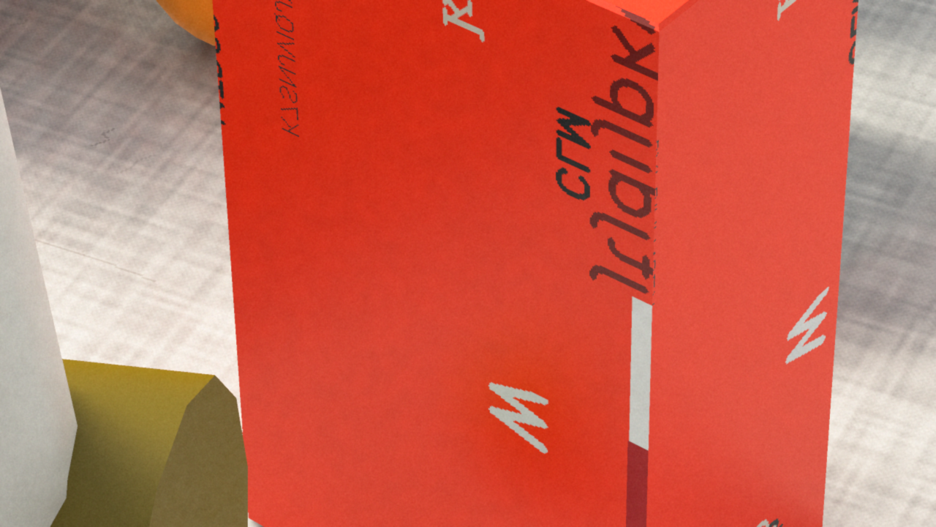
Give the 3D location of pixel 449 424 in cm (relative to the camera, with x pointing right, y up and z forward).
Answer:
(-0.4, -3.1, 68.9)

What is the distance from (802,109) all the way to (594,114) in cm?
5.2

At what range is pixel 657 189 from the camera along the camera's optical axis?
0.62 meters

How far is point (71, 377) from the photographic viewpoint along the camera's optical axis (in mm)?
469

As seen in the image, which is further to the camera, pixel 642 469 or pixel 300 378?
pixel 300 378

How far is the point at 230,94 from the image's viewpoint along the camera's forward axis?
2.226 feet

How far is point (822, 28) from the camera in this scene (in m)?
0.64

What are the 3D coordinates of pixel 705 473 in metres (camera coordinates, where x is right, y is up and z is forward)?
(0.045, -0.040, 0.678)

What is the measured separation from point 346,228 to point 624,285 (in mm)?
67

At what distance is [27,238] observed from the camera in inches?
16.63

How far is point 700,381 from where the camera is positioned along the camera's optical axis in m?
0.66

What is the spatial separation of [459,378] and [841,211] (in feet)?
0.26

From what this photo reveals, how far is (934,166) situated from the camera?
33.16 inches

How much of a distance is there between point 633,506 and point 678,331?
1.55 inches

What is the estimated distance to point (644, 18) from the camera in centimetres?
59.7

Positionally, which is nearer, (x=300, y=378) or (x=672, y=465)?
(x=672, y=465)

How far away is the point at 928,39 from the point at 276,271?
9.60 inches

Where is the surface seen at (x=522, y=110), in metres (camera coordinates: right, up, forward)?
(0.010, 0.027, 0.627)

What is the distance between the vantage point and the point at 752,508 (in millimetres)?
702

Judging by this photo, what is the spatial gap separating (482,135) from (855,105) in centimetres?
24.2
